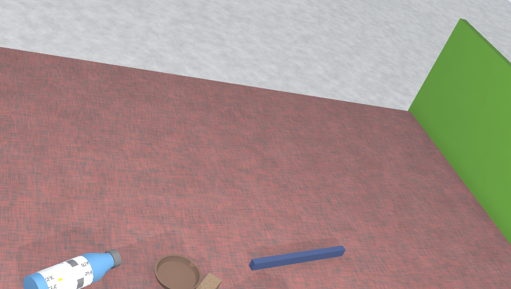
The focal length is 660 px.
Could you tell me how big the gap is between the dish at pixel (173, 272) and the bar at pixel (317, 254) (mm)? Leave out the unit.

108

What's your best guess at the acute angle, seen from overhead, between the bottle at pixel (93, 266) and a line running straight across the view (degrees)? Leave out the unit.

45

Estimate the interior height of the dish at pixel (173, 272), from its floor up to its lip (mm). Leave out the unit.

10

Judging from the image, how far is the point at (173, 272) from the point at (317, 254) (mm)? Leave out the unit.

300

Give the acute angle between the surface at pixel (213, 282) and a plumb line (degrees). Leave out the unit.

90

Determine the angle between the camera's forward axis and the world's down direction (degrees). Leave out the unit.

58

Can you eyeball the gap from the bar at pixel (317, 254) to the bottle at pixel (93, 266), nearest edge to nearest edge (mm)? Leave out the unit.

248

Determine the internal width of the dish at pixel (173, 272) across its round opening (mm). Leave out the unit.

76

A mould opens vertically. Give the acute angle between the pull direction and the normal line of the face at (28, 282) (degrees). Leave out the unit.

90

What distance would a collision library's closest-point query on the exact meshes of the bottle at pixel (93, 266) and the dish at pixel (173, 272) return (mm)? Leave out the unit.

60

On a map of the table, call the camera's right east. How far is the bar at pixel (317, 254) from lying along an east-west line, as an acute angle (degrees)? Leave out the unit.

28

